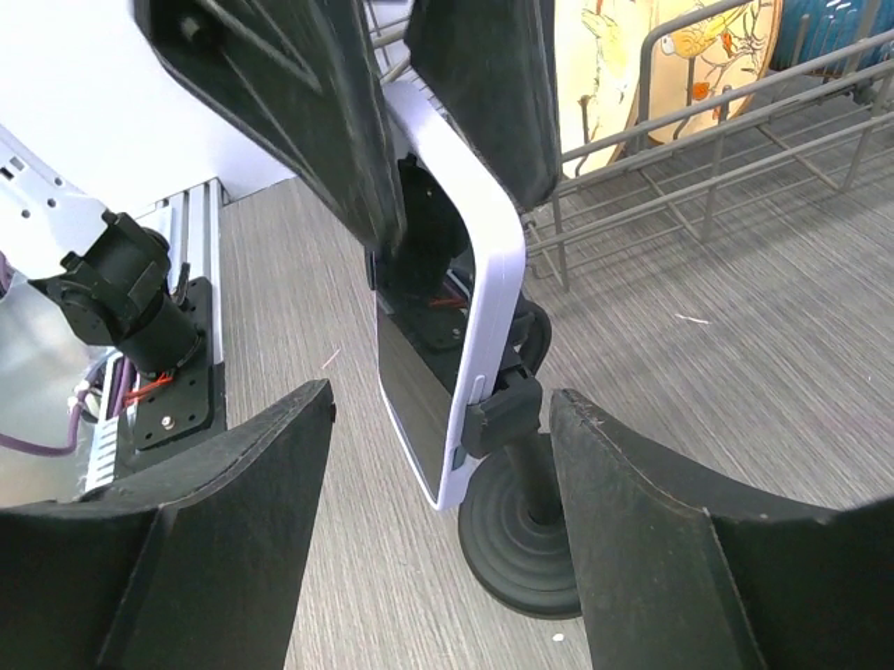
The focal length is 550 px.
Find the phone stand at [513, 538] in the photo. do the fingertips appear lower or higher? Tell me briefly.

In the photo, the fingertips appear higher than the phone stand at [513, 538].

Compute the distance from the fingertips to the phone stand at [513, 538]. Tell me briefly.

My estimate: 0.209 meters.

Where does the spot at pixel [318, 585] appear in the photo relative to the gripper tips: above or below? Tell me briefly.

The spot at pixel [318, 585] appears below the gripper tips in the photo.

